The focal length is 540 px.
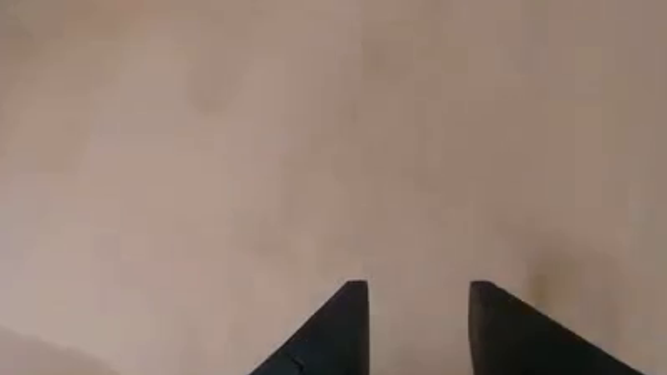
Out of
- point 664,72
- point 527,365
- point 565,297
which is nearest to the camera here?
point 527,365

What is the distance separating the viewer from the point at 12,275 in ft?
0.60

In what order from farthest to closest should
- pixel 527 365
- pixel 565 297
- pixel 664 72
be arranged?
pixel 664 72 → pixel 565 297 → pixel 527 365

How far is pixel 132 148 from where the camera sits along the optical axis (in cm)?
19.7

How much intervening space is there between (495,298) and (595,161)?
112mm

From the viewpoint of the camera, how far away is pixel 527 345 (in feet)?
0.24

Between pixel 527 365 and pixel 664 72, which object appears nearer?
pixel 527 365

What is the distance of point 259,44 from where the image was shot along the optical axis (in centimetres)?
20.8

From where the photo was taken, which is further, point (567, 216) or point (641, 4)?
point (641, 4)

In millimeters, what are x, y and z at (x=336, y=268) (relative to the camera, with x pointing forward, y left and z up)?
(175, -1, -26)

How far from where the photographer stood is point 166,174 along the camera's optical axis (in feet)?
0.63

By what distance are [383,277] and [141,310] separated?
0.08 meters

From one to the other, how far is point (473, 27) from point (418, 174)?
64mm

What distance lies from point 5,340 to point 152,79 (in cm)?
10.1

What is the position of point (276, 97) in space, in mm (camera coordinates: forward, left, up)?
(199, 20, 32)

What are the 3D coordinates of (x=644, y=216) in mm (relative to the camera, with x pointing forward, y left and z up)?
(173, -103, -10)

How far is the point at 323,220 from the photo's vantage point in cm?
18.2

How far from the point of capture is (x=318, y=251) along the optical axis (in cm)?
17.8

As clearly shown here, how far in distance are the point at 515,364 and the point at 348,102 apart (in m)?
0.14

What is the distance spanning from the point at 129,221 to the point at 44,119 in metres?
0.05

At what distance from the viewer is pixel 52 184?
194mm

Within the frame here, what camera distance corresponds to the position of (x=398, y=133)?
0.626ft
